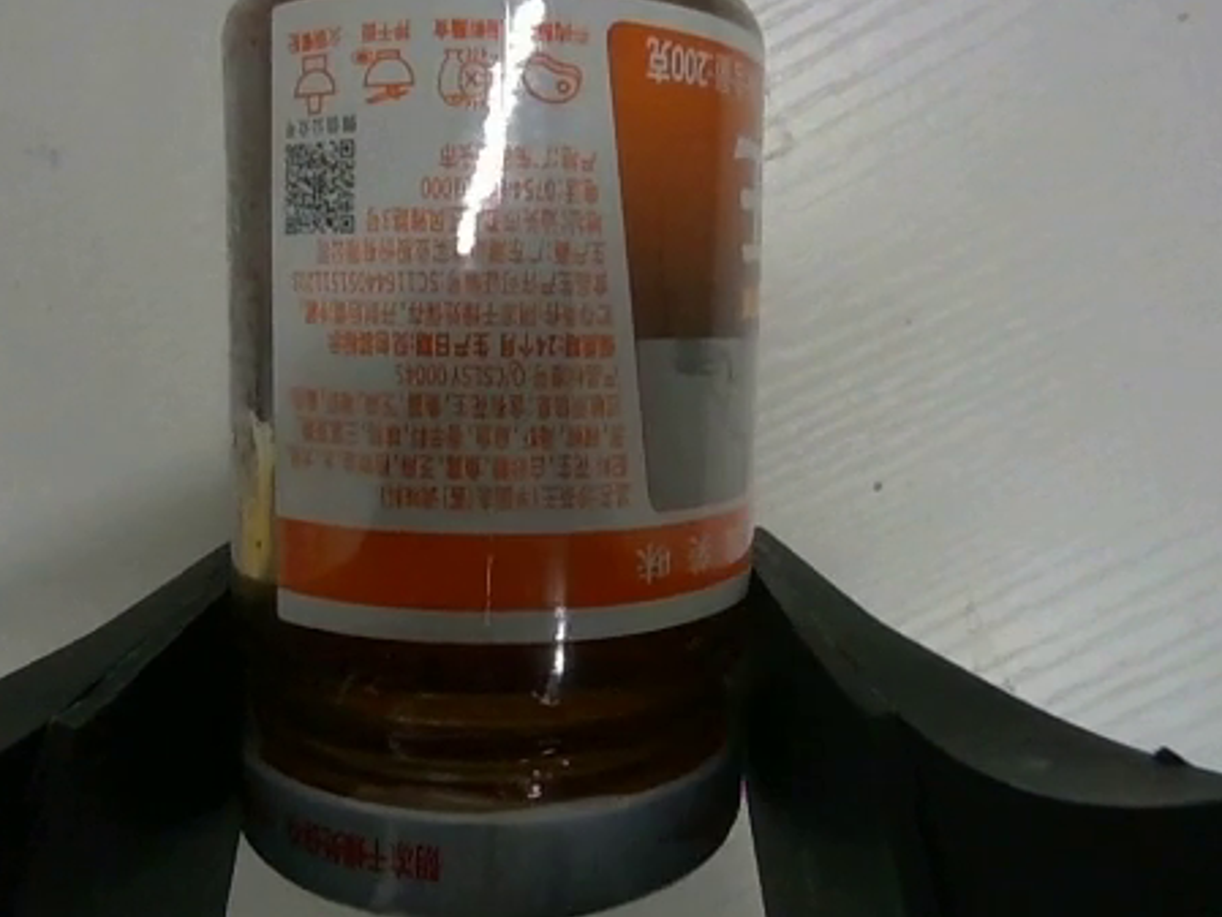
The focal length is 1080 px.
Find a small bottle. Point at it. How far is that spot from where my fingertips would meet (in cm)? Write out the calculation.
Where the fingertips would meet: pixel (499, 559), depth ≈ 14.9 cm
Small bottle: pixel (496, 140), depth ≈ 9.5 cm
Ahead = object depth - fingertip depth = 9.5 - 14.9 = -5.4 cm
Right of the fingertips ≈ 0.2 cm
Down from the fingertips ≈ -4.4 cm
Straight-line distance = √(ahead² + right² + down²) = √((-5.4)² + 0.2² + (-4.4)²) = 7.0 cm
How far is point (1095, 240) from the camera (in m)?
0.159
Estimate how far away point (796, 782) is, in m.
0.107
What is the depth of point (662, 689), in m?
0.104
